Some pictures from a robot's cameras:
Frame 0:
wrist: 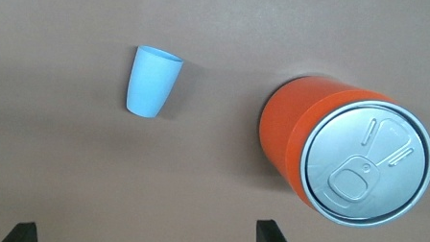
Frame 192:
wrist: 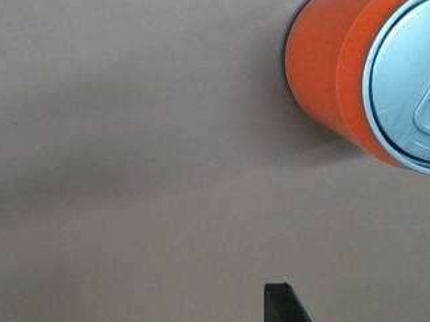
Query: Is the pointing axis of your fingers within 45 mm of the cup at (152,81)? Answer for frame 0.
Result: yes
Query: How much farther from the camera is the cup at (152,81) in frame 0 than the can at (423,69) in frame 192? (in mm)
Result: 169 mm
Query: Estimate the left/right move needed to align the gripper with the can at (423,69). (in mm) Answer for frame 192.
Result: right by 238 mm
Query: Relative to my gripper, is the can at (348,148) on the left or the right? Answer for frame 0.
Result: right
